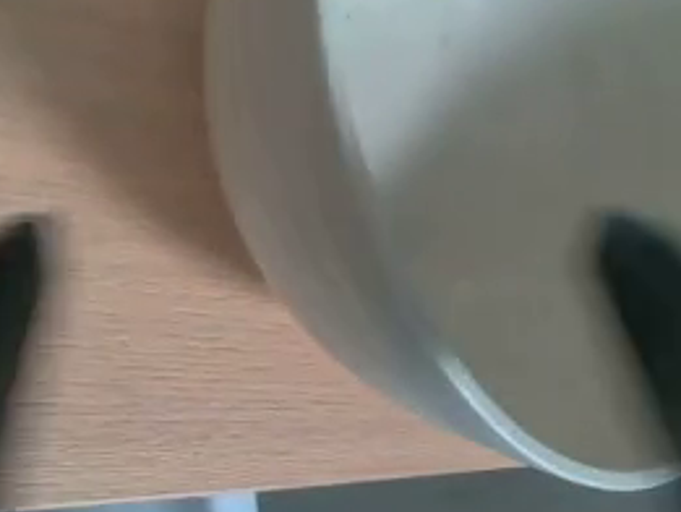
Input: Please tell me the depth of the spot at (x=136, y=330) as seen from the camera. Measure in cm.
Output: 13.7
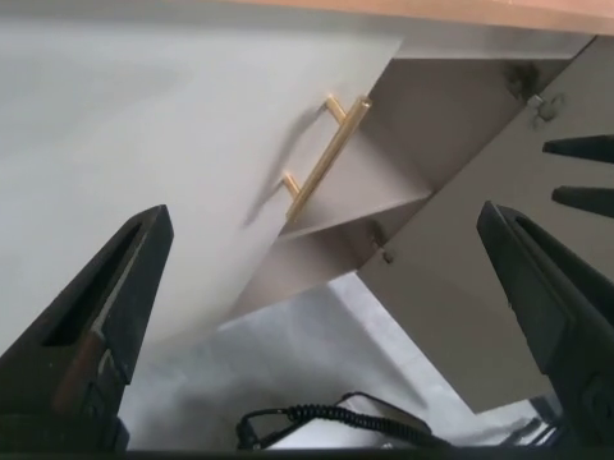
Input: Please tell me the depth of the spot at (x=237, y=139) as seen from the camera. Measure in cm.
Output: 31.6
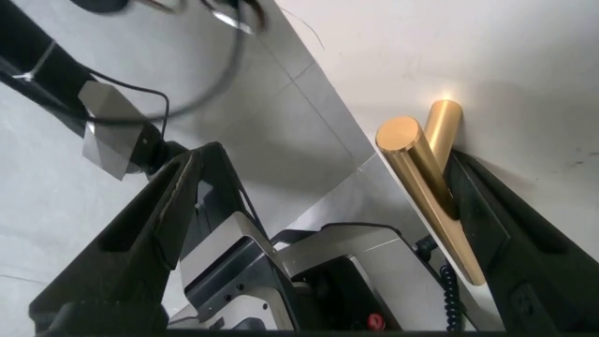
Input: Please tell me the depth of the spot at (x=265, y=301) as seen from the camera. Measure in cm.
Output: 37.5
